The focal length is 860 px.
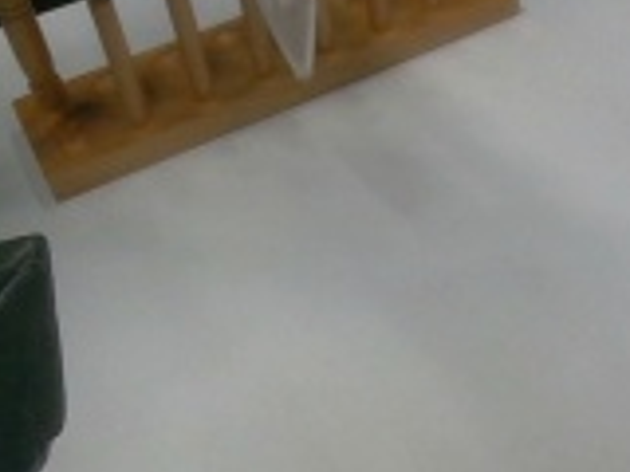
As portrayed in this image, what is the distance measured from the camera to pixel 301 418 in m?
0.273

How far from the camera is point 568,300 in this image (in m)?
0.288

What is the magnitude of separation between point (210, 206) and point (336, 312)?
3.23 inches

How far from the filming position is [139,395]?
0.290 meters

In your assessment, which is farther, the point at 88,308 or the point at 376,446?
the point at 88,308

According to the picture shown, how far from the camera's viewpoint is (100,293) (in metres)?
0.328

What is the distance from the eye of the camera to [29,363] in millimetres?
83

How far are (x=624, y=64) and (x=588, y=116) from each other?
42 millimetres

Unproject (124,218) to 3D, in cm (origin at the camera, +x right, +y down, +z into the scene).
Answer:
(-7.7, -0.7, 35.7)

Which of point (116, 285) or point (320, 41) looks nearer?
point (116, 285)

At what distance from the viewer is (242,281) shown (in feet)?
1.051

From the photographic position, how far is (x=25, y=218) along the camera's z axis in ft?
1.203

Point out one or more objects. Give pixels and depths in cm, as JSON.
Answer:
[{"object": "wooden rack", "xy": [234, 45], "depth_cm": 41.1}]

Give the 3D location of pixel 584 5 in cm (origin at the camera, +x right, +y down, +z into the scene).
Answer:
(13.7, -11.7, 42.1)

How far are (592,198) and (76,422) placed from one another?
201mm

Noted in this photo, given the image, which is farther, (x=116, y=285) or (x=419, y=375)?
(x=116, y=285)

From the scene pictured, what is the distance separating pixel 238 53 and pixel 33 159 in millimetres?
104

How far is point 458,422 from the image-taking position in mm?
261
